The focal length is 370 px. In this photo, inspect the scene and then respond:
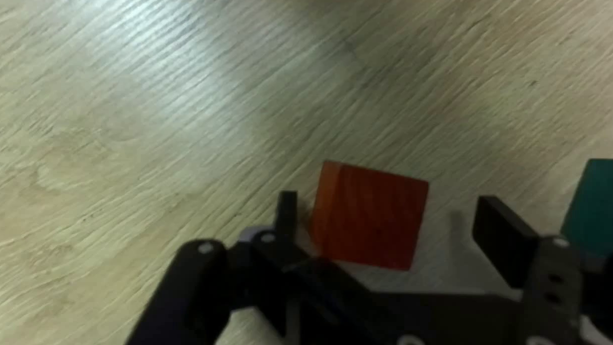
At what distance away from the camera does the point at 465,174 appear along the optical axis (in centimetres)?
19.5

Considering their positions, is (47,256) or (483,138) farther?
(483,138)

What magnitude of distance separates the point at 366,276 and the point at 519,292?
88 mm

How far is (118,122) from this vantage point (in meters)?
0.173

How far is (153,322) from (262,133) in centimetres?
11.3

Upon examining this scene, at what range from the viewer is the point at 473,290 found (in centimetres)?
19.8

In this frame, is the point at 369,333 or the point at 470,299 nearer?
the point at 369,333

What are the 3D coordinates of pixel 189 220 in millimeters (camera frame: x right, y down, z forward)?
(-57, 24, 179)

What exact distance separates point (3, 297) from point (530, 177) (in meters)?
0.271

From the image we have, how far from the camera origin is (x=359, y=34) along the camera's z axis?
0.603 ft

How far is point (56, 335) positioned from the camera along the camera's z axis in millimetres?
175

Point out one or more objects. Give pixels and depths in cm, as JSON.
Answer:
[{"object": "dark green cube", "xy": [602, 199], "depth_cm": 18.4}]

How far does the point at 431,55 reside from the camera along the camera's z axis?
0.620 feet

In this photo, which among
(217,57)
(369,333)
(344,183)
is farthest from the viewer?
(217,57)

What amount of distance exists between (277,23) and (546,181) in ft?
0.549

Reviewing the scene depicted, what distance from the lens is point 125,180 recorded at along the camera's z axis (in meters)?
0.175

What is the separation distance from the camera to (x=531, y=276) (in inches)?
3.65

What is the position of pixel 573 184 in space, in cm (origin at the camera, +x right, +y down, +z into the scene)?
(14.9, 0.7, 20.3)
